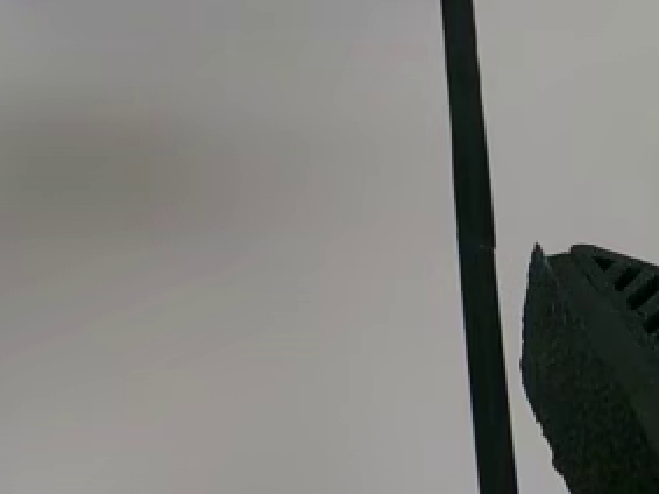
Relative to the camera, point (259, 24) sits at a depth of 51.9 centimeters.
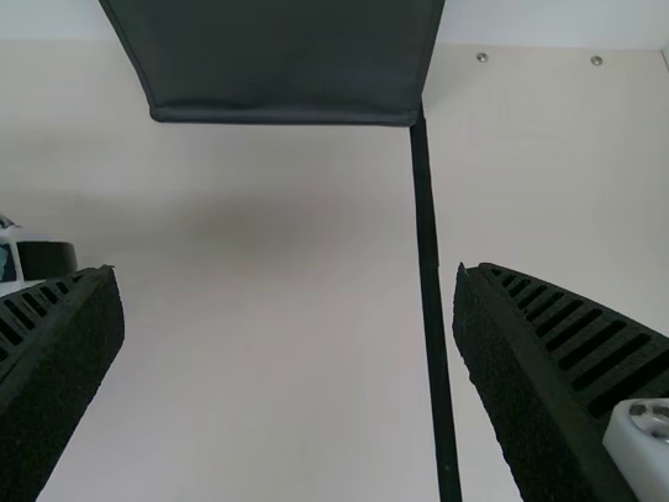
Relative to the camera, point (422, 47) sits at a depth of 44.9 centimeters.
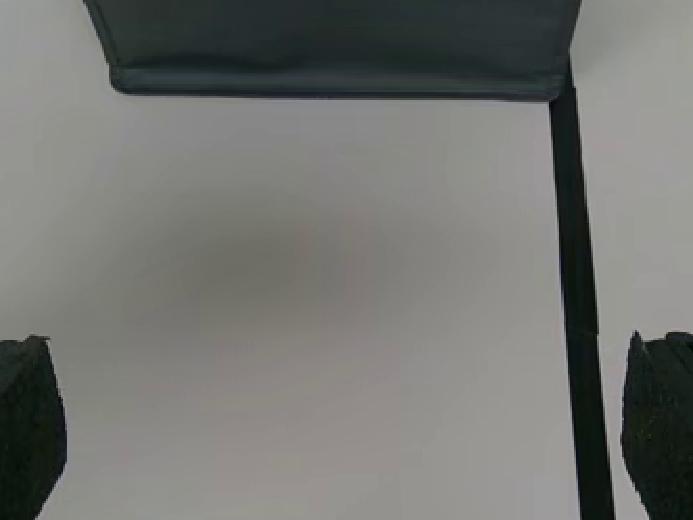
Relative to the camera, point (652, 128) sits at a depth of 52.2 centimeters.
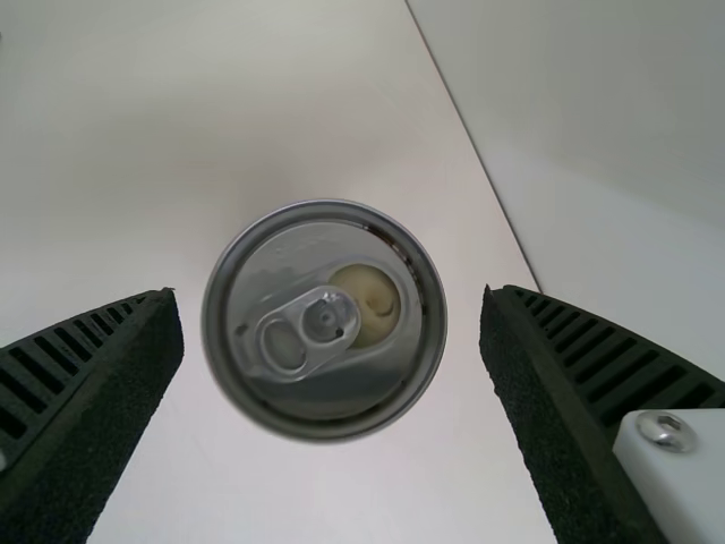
Relative to the camera, point (11, 385) sits at a depth of 7.6 centimeters.
